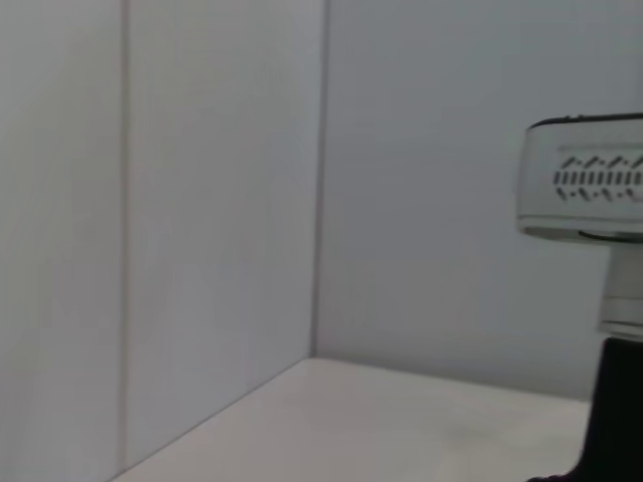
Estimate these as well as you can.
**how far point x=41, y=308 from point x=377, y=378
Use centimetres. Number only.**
44.8

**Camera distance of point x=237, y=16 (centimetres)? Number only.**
57.6

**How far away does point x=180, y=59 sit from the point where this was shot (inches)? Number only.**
20.1

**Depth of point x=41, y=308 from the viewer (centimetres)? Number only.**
41.4

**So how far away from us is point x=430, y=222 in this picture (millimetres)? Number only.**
750

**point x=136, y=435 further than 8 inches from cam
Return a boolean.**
True

